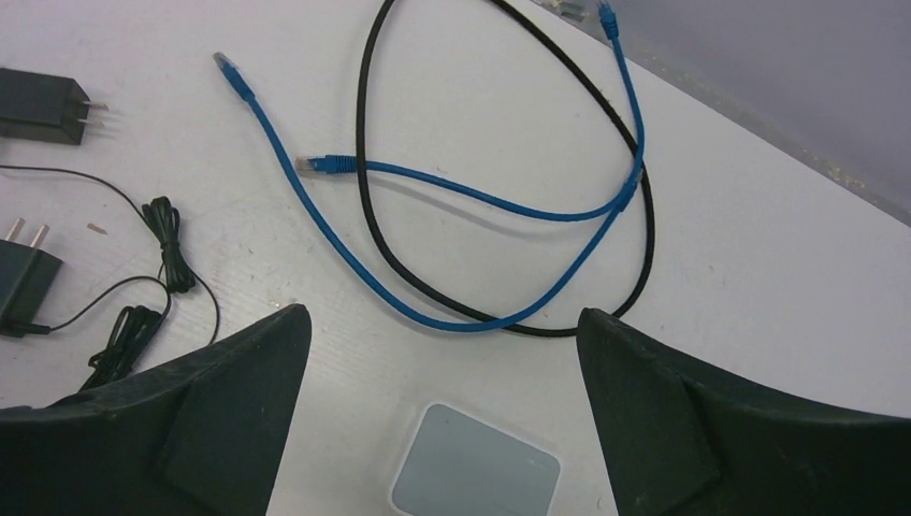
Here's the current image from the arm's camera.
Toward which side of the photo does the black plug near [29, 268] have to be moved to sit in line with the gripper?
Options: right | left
right
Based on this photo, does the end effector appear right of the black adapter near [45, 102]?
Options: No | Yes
Yes
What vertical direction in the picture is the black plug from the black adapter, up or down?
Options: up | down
down
